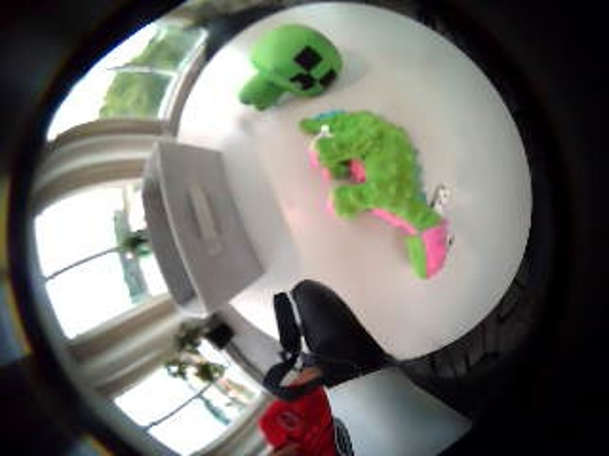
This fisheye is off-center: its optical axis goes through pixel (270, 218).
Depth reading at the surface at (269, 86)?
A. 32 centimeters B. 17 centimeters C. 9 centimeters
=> B
